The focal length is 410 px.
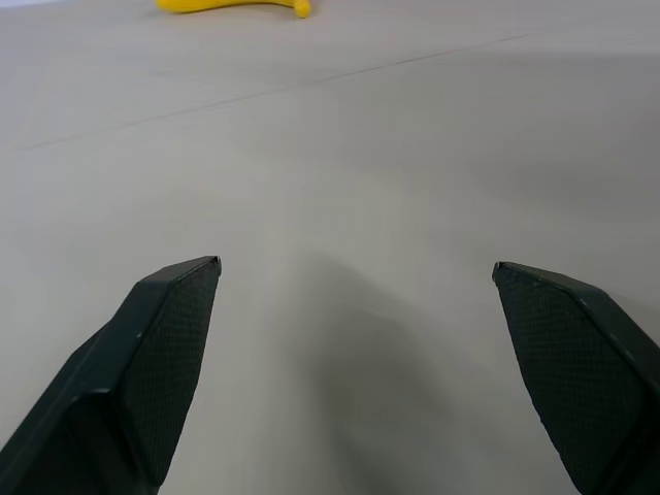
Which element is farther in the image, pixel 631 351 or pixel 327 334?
pixel 327 334

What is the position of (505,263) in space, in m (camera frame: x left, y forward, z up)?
(-0.044, 0.101, -0.004)

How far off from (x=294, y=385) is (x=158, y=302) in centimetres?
5.9

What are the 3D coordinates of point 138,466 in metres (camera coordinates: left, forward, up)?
(0.030, 0.063, -0.034)

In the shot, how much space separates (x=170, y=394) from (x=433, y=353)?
0.246 feet

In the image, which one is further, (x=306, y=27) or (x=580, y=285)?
(x=306, y=27)

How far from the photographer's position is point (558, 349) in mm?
74

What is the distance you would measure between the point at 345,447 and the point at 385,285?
5.6 cm

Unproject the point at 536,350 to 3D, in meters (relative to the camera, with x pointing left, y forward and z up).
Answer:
(-0.043, 0.083, -0.021)

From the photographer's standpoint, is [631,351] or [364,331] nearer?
[631,351]

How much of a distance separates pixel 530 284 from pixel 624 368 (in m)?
0.03

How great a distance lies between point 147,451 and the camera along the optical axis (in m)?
0.06

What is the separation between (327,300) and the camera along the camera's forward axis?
0.454ft

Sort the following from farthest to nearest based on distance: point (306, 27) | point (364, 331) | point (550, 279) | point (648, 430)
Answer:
point (306, 27) > point (364, 331) > point (550, 279) > point (648, 430)

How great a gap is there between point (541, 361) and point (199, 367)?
7.0cm

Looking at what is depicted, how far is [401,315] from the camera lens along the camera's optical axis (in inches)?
5.14

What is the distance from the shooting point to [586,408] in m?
0.07

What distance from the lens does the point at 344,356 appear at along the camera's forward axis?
122 mm

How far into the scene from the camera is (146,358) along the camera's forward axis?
63 mm

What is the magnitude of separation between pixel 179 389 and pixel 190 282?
2.0 centimetres

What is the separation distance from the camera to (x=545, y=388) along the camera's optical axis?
0.258ft

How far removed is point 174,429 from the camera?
7.3cm

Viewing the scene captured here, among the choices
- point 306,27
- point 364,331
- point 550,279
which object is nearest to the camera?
point 550,279
